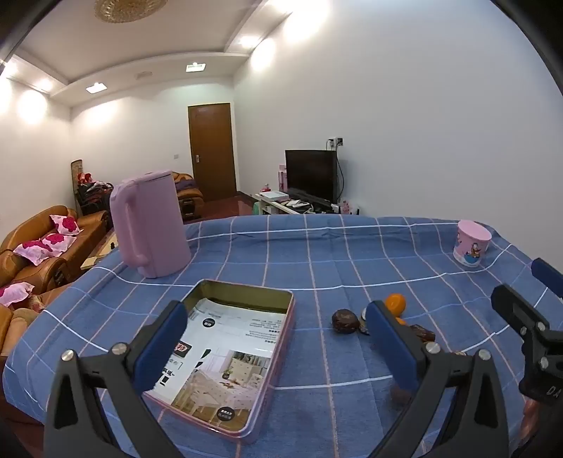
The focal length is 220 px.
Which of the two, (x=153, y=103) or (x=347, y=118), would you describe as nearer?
(x=347, y=118)

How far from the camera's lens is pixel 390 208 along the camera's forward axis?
1.32m

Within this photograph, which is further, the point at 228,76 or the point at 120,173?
the point at 228,76

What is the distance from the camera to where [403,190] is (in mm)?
1191

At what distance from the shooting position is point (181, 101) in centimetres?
326.6

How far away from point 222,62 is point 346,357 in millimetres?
4292

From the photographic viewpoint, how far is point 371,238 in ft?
1.52

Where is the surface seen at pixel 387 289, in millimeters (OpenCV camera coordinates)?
(197, 84, 334)

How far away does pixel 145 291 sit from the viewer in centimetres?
35.7

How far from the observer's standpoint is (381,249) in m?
0.45

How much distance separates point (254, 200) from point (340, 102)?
2462 mm

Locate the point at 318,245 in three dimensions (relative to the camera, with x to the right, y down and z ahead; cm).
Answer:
(9.6, 0.9, 47.1)

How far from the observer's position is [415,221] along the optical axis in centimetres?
47.3

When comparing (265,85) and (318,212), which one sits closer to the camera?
(318,212)

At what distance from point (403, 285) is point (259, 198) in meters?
2.19

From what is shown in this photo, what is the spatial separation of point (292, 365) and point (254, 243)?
1.020ft

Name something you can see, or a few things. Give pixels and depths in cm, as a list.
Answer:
- open rectangular pink-walled metal tin (281, 338): 21.7 cm
- printed furniture leaflet (225, 356): 23.5 cm

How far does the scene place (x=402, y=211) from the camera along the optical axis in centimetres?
123.9
